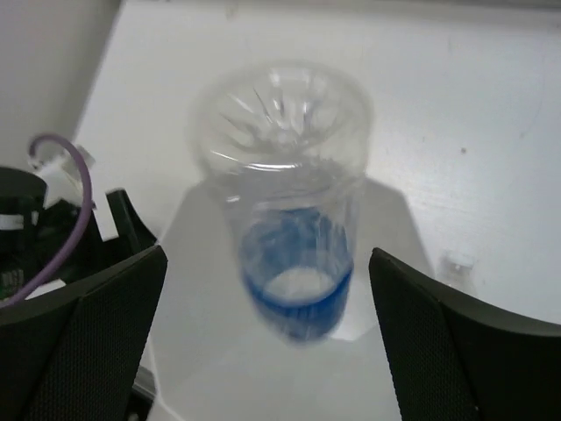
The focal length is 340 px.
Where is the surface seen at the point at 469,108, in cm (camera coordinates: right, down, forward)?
(26.3, -15.0, 47.4)

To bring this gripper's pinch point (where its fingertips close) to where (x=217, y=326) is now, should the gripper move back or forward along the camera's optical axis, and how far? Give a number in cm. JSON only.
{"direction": "forward", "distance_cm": 17.9}

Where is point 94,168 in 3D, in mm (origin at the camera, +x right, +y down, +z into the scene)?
(-370, -93, 677)

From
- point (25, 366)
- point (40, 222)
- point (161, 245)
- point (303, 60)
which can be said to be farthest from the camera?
point (303, 60)

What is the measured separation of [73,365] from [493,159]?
0.52 metres

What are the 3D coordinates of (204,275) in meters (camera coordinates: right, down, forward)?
(-0.071, 0.056, 0.321)

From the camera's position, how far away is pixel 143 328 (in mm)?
127

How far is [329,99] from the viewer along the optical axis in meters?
0.54

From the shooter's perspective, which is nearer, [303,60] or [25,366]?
[25,366]

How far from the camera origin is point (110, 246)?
38.3 cm

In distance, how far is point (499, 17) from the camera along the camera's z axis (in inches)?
18.71

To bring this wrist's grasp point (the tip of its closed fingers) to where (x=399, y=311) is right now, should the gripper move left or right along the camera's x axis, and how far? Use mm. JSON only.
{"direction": "right", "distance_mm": 45}

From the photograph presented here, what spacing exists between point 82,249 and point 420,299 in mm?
362

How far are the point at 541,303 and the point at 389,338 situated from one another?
16.37 inches

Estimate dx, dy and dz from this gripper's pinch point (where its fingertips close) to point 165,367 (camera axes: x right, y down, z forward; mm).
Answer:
(-82, 99, 110)

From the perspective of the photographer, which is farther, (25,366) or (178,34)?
(178,34)

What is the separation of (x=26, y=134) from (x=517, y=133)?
33.07 inches

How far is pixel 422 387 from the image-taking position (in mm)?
94

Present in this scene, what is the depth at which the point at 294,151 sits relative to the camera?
546 millimetres

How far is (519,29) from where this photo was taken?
0.47m

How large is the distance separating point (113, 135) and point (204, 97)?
0.685 feet

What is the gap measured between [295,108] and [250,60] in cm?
12.9

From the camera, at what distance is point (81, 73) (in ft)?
2.36

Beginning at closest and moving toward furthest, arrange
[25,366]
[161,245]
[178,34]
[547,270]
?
[25,366]
[161,245]
[547,270]
[178,34]

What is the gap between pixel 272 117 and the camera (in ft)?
1.86

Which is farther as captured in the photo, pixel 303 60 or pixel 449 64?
pixel 303 60

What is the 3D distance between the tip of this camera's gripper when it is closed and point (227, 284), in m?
0.22
